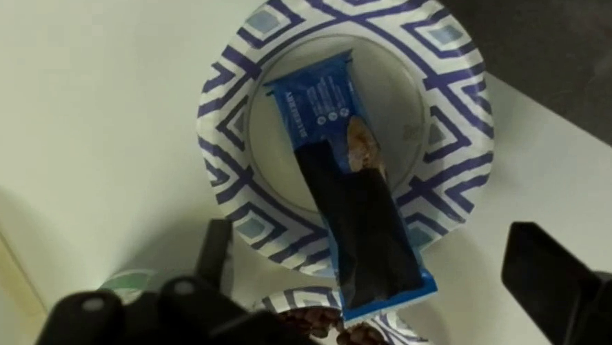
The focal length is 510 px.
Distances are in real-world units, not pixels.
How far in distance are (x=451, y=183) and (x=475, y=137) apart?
0.026 metres

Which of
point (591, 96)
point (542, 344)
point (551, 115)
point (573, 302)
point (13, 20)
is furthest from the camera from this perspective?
point (591, 96)

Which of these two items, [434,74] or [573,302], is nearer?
[573,302]

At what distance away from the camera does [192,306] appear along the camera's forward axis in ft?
0.348

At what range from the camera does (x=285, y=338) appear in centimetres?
9.0

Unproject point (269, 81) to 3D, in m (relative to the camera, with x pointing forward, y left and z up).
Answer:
(0.271, 0.020, 0.048)

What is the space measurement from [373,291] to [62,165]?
7.26 inches

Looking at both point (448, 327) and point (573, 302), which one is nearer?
point (573, 302)

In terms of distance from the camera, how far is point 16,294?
293 millimetres

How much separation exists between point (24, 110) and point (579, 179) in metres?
0.318

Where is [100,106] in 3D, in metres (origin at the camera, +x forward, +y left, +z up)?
(0.274, 0.113, 0.036)

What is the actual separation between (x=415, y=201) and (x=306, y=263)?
0.229ft

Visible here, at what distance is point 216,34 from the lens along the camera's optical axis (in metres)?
0.271

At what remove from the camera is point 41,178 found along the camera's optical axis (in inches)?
10.99

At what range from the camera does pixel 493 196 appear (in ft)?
0.997

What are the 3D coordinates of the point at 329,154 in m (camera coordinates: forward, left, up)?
(0.258, -0.011, 0.009)

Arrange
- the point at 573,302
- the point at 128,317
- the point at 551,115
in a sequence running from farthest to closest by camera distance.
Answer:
1. the point at 551,115
2. the point at 573,302
3. the point at 128,317

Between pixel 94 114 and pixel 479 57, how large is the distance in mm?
202

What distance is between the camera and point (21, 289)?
292 mm

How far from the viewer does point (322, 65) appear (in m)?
0.262

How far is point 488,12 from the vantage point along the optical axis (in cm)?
99.9

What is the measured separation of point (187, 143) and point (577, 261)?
0.205m

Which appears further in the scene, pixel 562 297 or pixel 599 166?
pixel 599 166
